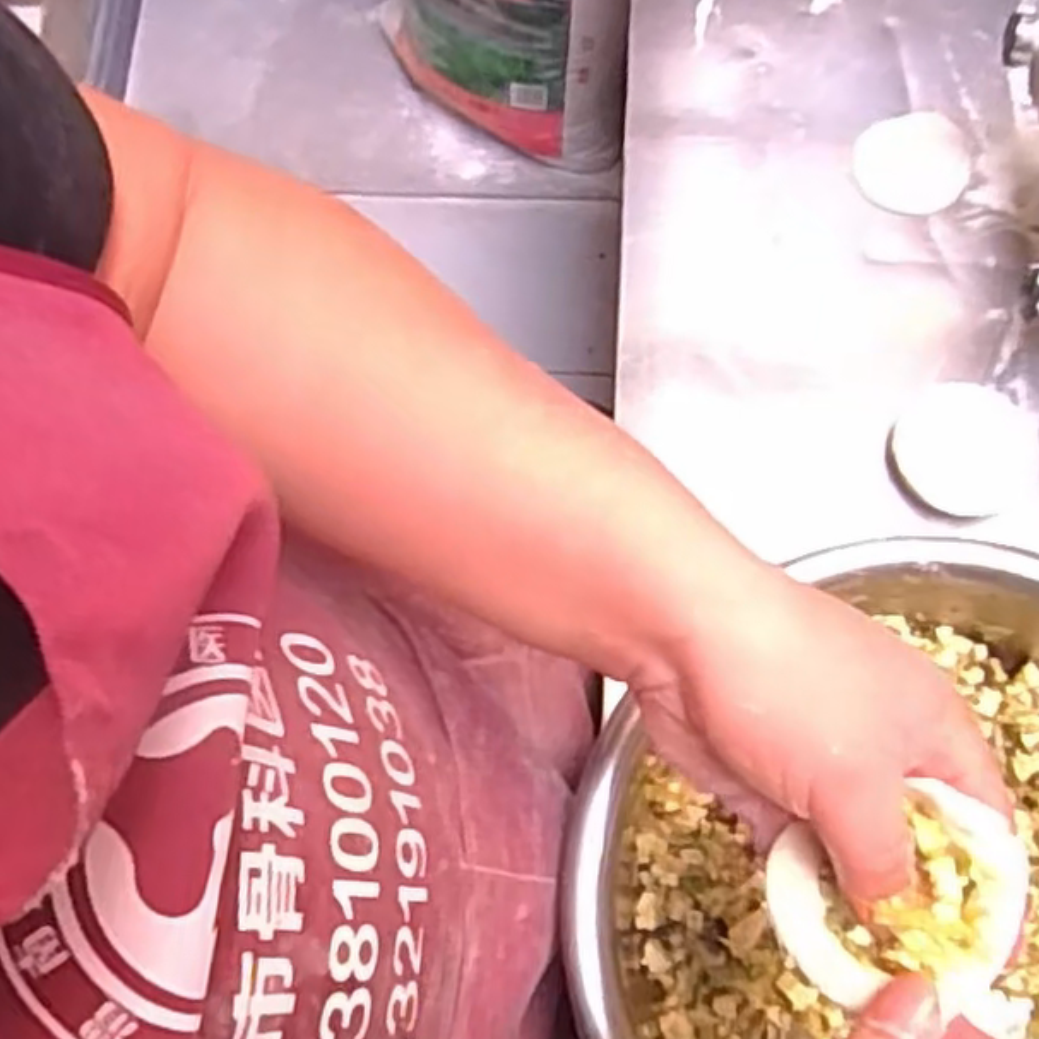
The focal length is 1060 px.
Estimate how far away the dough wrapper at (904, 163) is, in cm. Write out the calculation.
Edge pixels: (850, 163), (973, 163)
Actual size ≈ 7.8 cm
Apparent size = 973 − 850 = 123 px
Distance = focal length × actual size ÷ apparent size = 1060 × 7.8 ÷ 123 = 67.2 cm
